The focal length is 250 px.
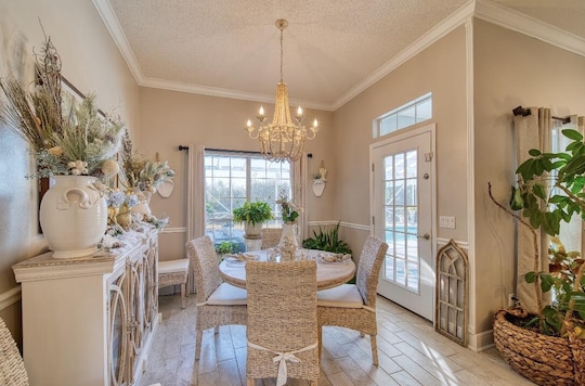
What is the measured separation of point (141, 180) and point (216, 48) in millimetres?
1712

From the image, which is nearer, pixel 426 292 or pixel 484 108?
pixel 484 108

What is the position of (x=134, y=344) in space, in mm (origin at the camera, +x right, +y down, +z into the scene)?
(-1091, 1044, 1691)

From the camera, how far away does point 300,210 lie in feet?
7.78

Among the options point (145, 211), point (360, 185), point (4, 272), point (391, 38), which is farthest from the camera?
point (360, 185)

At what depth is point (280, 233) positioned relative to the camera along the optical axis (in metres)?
2.97

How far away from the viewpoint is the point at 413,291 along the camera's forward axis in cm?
298

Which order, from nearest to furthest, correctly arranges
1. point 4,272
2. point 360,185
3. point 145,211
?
point 4,272 < point 145,211 < point 360,185

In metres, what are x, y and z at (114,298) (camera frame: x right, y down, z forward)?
(-0.95, 0.56, 1.29)

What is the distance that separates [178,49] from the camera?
2852 millimetres

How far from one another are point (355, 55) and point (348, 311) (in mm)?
2815

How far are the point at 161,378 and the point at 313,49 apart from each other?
344 centimetres

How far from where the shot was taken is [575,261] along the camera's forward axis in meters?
2.38

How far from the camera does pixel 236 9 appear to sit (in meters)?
2.25

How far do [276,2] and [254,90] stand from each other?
6.02ft

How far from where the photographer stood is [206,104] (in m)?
3.86

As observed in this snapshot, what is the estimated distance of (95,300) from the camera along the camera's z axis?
3.61 ft

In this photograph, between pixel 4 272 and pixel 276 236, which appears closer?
pixel 4 272

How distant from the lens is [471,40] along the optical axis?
7.69ft

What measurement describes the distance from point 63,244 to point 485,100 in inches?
128

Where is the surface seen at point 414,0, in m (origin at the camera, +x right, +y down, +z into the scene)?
(1.05, -1.66, 2.25)

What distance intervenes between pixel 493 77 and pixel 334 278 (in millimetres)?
2354
